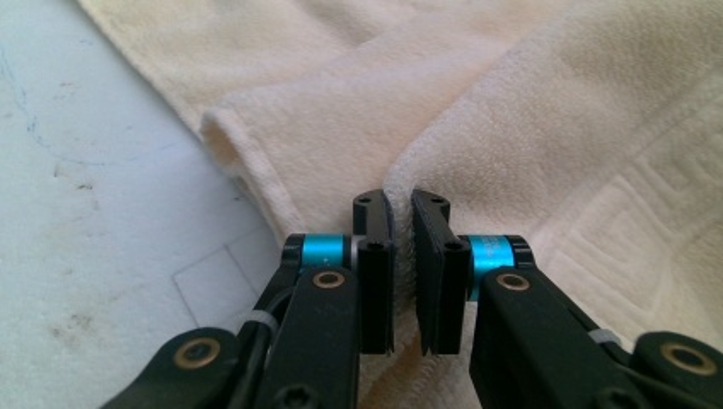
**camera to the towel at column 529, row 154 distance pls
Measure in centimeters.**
13.7 cm

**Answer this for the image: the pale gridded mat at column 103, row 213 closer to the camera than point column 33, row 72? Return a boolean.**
true

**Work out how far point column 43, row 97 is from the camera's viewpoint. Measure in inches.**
6.5 in

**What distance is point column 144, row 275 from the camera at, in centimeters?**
12.2 cm

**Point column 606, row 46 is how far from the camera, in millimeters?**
164 mm

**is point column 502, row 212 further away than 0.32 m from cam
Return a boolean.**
false

